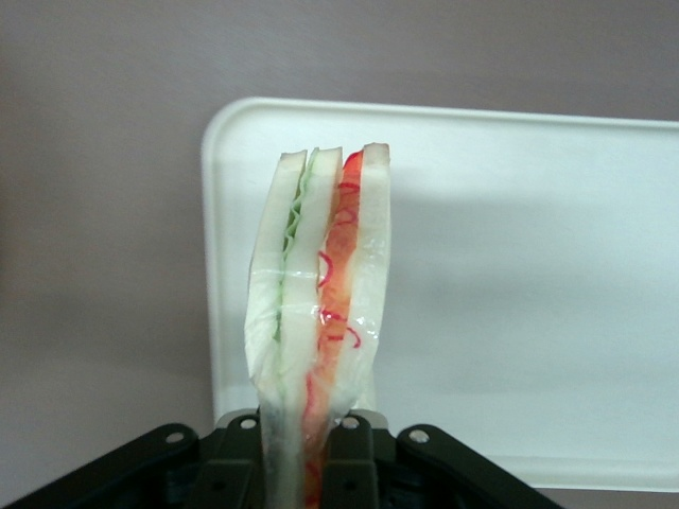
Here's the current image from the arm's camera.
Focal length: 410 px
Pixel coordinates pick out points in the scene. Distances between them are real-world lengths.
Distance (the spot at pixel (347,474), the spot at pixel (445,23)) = 9 inches
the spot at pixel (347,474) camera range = 4 inches
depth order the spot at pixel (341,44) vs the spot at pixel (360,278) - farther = the spot at pixel (341,44)
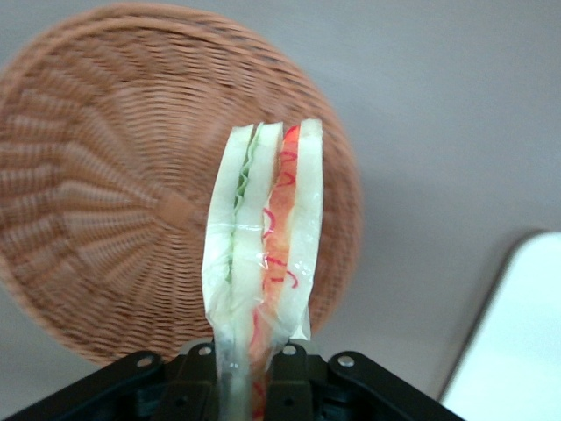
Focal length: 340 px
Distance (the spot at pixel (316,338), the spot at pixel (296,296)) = 9 inches
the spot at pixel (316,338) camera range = 13 inches
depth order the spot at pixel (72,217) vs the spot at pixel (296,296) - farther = the spot at pixel (72,217)
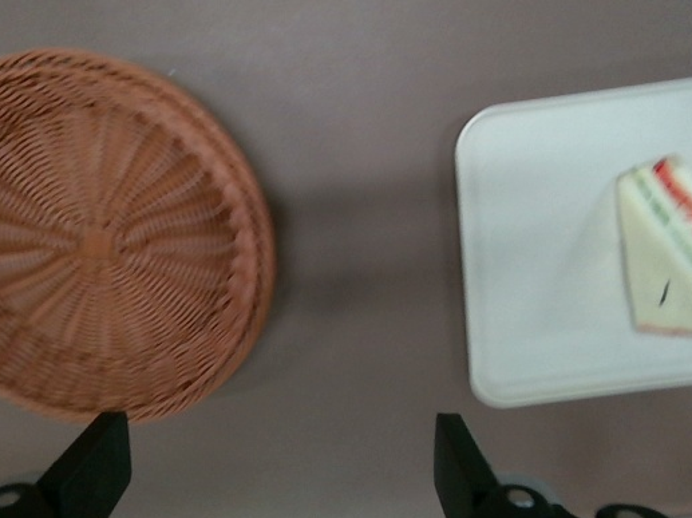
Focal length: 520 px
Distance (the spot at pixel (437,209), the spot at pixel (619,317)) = 8 inches
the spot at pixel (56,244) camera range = 17 inches
